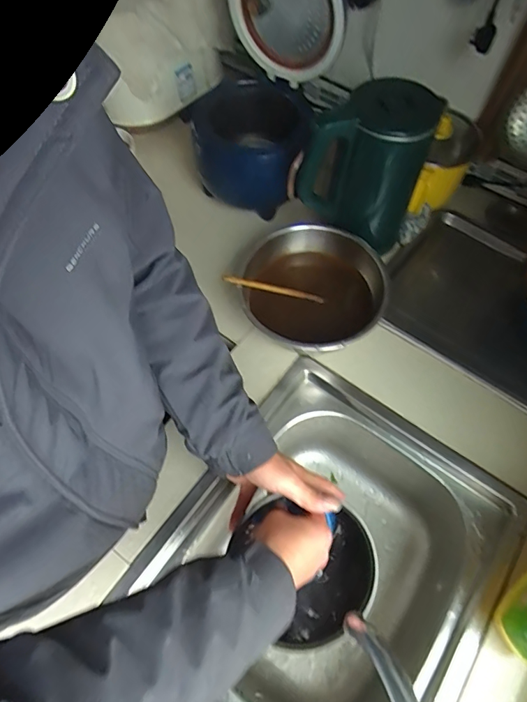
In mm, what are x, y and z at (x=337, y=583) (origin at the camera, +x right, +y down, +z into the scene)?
(88, 273, 508)

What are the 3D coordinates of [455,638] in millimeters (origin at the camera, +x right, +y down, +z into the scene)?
(236, 353, 522)

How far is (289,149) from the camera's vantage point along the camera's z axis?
72.0 cm

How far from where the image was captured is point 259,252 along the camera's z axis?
67.8 cm

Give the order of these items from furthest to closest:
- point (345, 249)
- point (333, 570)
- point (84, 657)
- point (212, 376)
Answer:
point (345, 249) → point (333, 570) → point (212, 376) → point (84, 657)

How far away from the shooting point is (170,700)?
0.274 metres

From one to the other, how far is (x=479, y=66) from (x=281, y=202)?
0.370 meters

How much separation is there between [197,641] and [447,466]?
434mm

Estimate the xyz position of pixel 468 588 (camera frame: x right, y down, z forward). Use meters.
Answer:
(0.265, 0.306, 0.548)

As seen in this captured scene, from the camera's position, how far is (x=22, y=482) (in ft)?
0.878

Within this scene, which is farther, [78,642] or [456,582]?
[456,582]

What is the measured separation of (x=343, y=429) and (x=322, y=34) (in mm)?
633

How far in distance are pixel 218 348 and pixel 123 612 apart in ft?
0.796

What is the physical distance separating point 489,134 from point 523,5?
0.619ft

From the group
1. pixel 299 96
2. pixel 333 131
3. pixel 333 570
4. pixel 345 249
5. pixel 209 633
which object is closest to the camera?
pixel 209 633

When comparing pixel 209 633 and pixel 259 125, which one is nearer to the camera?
pixel 209 633

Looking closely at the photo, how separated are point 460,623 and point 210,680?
1.235 feet

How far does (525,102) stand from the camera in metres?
0.650

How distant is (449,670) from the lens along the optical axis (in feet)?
1.659

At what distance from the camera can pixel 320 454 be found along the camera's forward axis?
774mm

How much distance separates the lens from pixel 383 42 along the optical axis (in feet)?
2.542

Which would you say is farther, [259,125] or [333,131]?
[259,125]

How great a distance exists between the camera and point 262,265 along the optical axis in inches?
27.12
